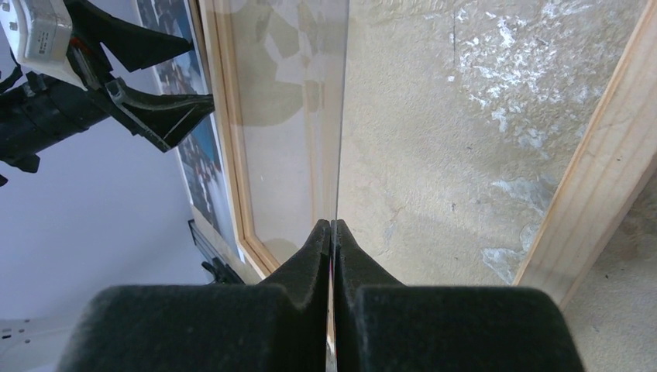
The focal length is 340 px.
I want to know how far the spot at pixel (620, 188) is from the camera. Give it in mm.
107 mm from the camera.
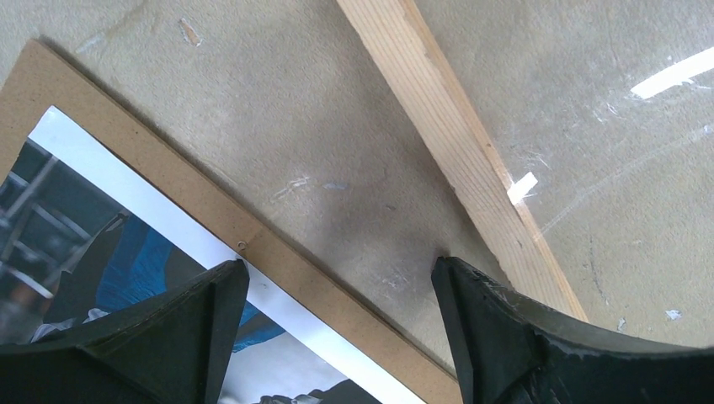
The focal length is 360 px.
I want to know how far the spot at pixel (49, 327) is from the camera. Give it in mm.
167 mm from the camera.
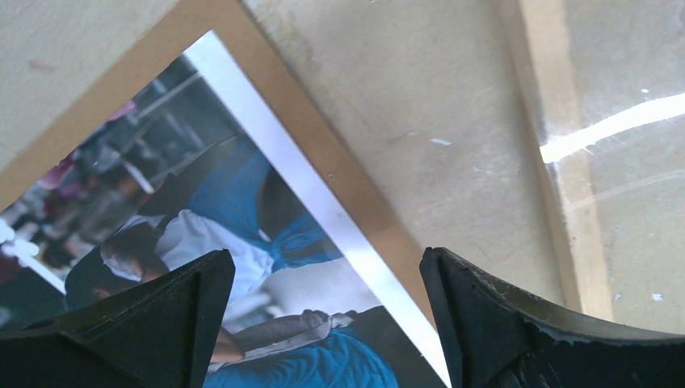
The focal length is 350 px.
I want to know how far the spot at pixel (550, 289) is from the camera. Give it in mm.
196 mm from the camera.
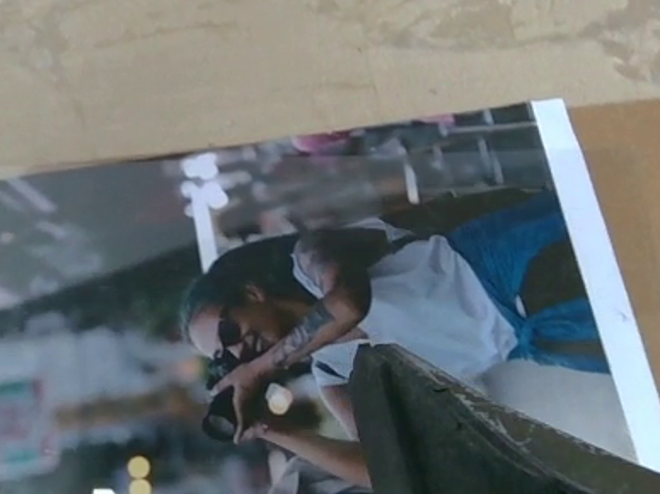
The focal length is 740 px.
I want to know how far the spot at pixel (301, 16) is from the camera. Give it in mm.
358 mm from the camera.
